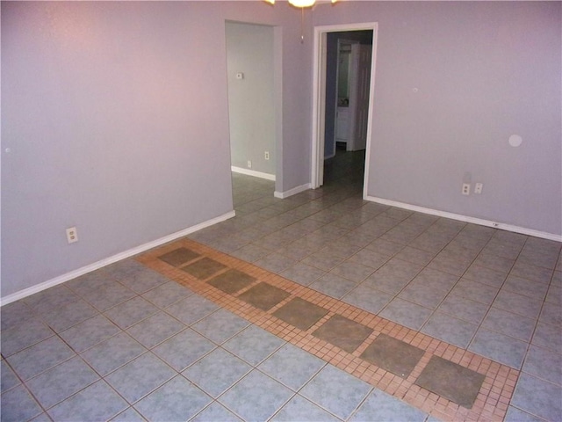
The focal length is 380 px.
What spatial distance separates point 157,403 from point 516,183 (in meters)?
3.72

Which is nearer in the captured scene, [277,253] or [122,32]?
[122,32]

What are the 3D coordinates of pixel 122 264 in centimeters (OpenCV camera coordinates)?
(-135, 45, 327)

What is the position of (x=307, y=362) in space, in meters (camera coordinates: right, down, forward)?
(0.15, 0.86, 2.16)

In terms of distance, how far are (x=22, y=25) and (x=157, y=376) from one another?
2318 mm

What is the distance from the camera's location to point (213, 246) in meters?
3.62

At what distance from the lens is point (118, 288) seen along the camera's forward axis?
9.50ft

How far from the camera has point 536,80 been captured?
11.4 feet

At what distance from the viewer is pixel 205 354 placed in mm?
2225

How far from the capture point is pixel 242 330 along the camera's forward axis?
244 centimetres

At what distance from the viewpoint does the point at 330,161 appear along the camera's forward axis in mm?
6910

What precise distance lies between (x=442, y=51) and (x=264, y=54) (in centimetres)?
229

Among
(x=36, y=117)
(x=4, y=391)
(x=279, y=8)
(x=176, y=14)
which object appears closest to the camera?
(x=4, y=391)

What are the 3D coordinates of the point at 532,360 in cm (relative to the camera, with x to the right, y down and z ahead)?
(143, 85, 218)

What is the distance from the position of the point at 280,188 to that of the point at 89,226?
246 cm

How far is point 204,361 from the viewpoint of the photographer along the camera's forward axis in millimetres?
2170

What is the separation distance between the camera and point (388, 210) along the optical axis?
179 inches

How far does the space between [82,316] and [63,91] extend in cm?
156

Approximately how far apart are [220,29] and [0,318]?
117 inches

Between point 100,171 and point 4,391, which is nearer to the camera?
point 4,391

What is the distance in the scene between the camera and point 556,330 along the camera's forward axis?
2430 mm

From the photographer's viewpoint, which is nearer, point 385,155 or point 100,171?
point 100,171

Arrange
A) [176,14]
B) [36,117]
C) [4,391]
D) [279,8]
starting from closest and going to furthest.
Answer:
[4,391], [36,117], [176,14], [279,8]
